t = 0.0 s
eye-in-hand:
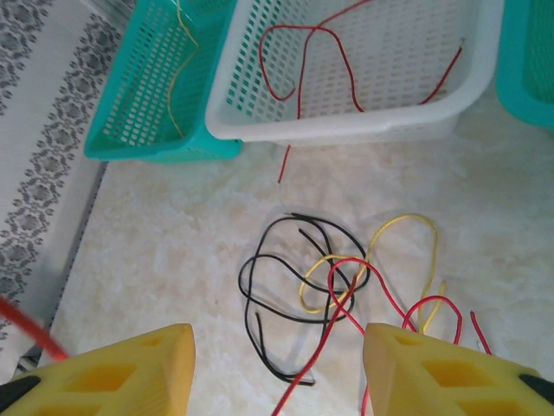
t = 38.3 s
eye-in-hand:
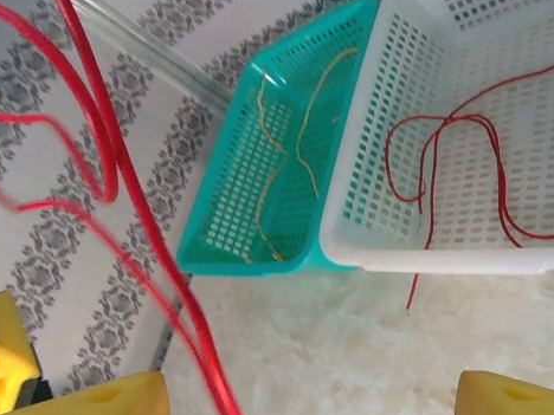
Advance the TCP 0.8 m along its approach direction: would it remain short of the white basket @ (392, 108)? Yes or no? no
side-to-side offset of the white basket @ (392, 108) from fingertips right 0.088 m
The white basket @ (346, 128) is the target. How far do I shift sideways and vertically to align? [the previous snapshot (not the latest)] right 0.053 m and up 0.017 m
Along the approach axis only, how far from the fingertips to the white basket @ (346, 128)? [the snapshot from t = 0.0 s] roughly 0.191 m
